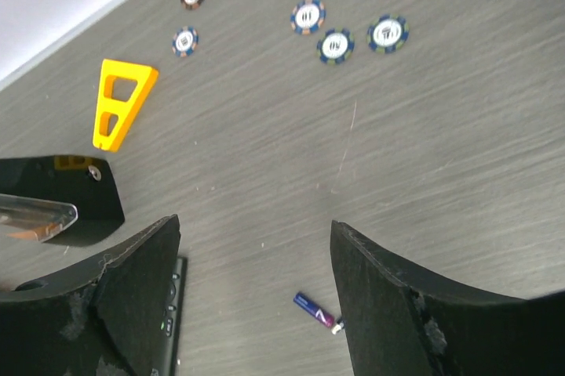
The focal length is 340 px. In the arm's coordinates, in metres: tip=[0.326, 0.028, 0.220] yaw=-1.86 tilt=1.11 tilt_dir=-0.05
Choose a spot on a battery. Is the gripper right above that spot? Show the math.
Battery: pixel (326, 319)
Where the gripper would land: (347, 239)
Offset right in the image ≈ -0.023 m
Offset up in the image ≈ -0.076 m
Image right, in the arm's axes = (cos(yaw), sin(yaw)) = (cos(-1.86), sin(-1.86)) = (-0.285, -0.958)
Image up, in the arm's axes = (-sin(yaw), cos(yaw)) = (0.958, -0.285)
Move = offset right · image right + offset up · image up = -0.023 · (-0.285, -0.958) + (-0.076) · (0.958, -0.285) = (-0.066, 0.044) m
Goal = tip + move = (0.326, 0.028) + (-0.066, 0.044) = (0.260, 0.072) m
Length of the move = √((-0.066)² + 0.044²) = 0.079 m
Lined up (within 0.02 m)? 0.079 ≥ 0.02, so no
